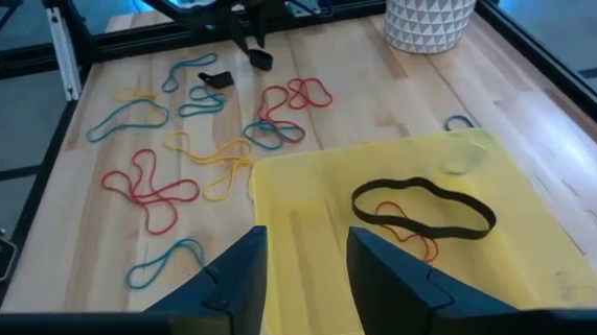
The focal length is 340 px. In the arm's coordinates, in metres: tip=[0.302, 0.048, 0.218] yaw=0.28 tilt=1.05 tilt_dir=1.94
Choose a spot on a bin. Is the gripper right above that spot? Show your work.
Bin: pixel (512, 272)
Spot straight below the gripper: below the picture
Error right in the picture ≈ 0.175 m
Error up in the picture ≈ 0.084 m
Picture right, in the arm's axes = (cos(yaw), sin(yaw)) = (cos(0.28), sin(0.28)) = (0.961, 0.276)
Picture up, in the arm's axes = (-sin(yaw), cos(yaw)) = (-0.276, 0.961)
Move = error right · picture right + error up · picture up = 0.175 · (0.961, 0.276) + 0.084 · (-0.276, 0.961) = (0.145, 0.129) m
Goal = tip + move = (0.302, 0.048) + (0.145, 0.129) = (0.447, 0.177) m
Distance to move = √(0.145² + 0.129²) = 0.194 m
Lined up (within 0.02 m)? 0.194 ≥ 0.02, so no
